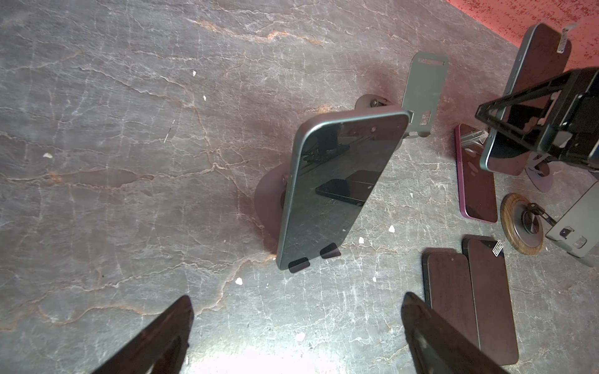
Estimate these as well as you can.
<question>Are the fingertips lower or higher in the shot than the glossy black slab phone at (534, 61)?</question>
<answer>The fingertips are lower in the shot.</answer>
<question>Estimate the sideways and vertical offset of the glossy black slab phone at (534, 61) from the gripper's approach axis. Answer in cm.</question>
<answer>The gripper should go 26.1 centimetres to the right and 9.8 centimetres up.</answer>
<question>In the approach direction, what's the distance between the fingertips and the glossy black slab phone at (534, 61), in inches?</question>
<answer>It's 7.7 inches.</answer>
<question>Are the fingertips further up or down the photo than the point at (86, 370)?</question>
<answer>In the photo, the fingertips appear further up.</answer>
